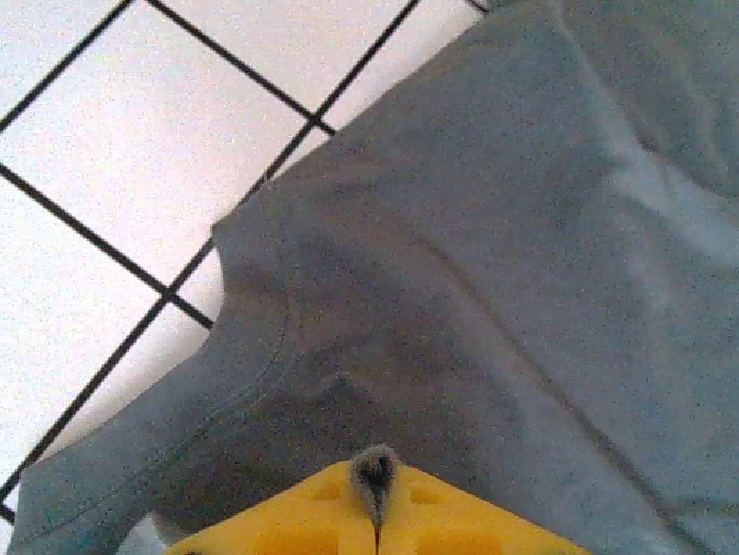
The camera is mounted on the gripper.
(1) What's the depth of the spot at 587,53 in this frame? Answer in meters.
Solution: Approximately 0.276m.
(2) Compare the spot at 644,169 with the spot at 2,487: which one is closer to the camera?
Solution: The spot at 2,487, I think.
(3) hey which is further back, the spot at 716,508 or the spot at 713,51
Solution: The spot at 713,51 is further away.
(4) The spot at 121,8 to the spot at 644,169, how far? Answer in meters.
Solution: Looks like 0.255m.
